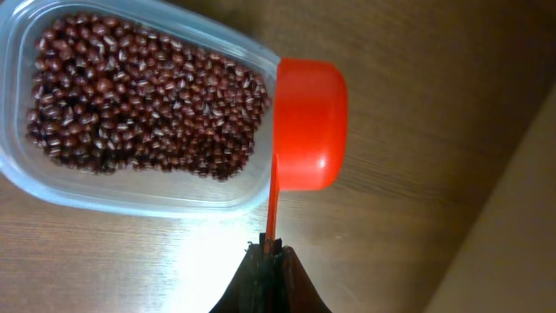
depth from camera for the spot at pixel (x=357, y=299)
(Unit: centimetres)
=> 42 cm
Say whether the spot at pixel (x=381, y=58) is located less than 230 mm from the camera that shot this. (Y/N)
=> N
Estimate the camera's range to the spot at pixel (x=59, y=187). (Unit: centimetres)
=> 15 cm
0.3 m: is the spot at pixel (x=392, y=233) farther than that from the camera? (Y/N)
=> Y
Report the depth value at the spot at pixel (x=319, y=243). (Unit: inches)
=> 14 in
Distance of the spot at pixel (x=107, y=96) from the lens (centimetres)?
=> 16 cm
